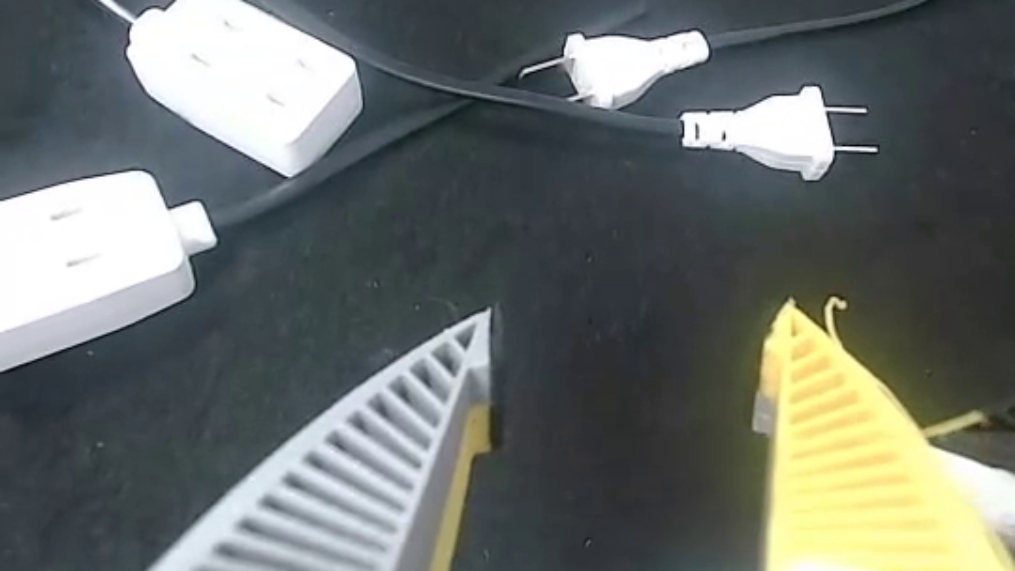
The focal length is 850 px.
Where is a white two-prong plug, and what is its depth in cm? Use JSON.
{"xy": [782, 132], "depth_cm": 22.0}
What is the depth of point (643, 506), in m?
0.184
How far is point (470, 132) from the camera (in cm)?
22.1
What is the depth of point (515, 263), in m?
0.205
